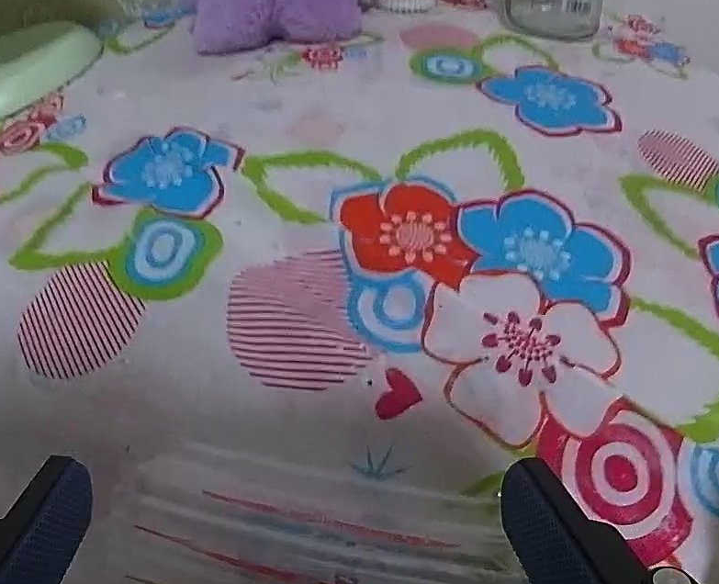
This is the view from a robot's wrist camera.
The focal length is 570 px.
**Question:** Is the spot at pixel [460, 281] out past 8 centimetres from the camera? (Y/N)
**Answer:** Y

**Question:** is the flowered table at [153, 380] behind the spot at pixel [42, 286] depth-wise
(Y/N)
**Answer:** N

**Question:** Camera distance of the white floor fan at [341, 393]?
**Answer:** No white floor fan in view, so I can't say.

